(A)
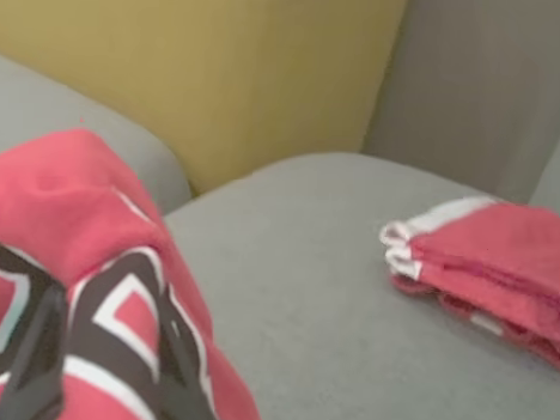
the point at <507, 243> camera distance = 43.2 cm.
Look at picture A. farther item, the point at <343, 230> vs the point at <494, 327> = The point at <343, 230>.
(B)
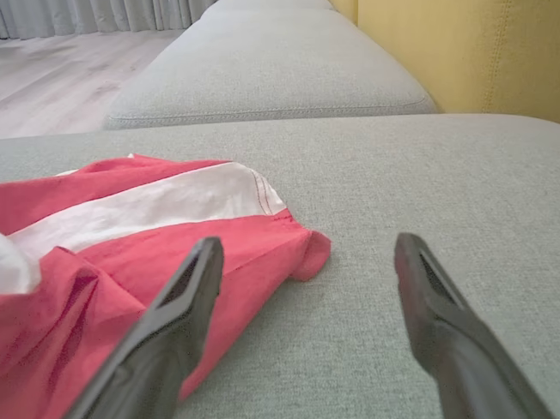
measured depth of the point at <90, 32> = 358.4 cm.
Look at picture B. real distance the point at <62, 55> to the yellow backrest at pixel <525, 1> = 296.8 cm.
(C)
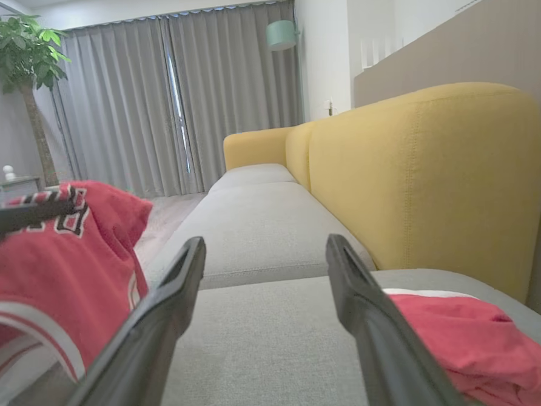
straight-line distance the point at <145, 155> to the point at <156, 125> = 39.2 cm.
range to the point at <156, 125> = 367.1 cm.
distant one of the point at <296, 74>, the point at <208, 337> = The point at <296, 74>.
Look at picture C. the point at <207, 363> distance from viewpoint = 30.9 cm.
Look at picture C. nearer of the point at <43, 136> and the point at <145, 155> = The point at <43, 136>.
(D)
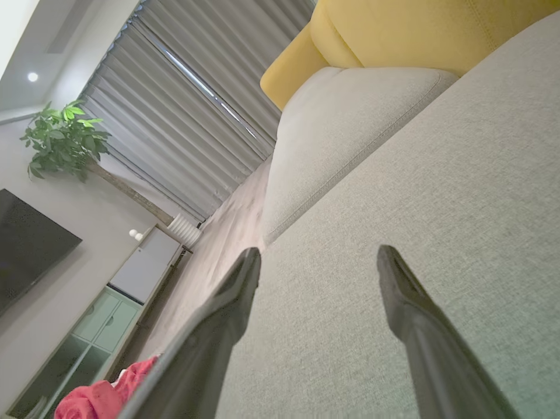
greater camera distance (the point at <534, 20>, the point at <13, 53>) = The point at <13, 53>.
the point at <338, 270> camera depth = 26.7 cm.
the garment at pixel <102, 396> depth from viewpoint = 41.0 cm.
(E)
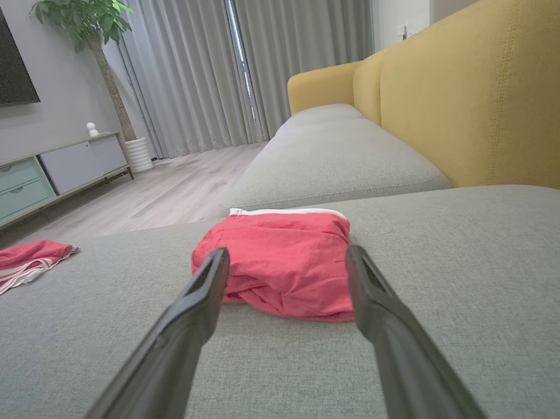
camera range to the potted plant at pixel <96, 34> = 295.3 cm.
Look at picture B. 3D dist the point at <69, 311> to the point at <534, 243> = 27.2 cm.
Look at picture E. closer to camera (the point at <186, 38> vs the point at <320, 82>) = The point at <320, 82>.
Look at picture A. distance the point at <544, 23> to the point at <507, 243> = 45.6 cm.
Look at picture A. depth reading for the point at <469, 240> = 43.1 cm.
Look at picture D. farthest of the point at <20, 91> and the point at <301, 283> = The point at <20, 91>.
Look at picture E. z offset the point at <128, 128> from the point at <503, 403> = 312.8 cm.
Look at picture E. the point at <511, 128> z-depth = 51.8 cm.
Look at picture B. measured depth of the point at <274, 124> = 48.3 cm.
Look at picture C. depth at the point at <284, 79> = 364.0 cm.
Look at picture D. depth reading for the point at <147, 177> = 410.2 cm.
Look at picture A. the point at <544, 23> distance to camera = 79.3 cm.
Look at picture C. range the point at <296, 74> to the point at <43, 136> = 284.2 cm.
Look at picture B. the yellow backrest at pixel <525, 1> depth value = 53.9 cm.
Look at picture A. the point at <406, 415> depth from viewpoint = 33.3 cm.
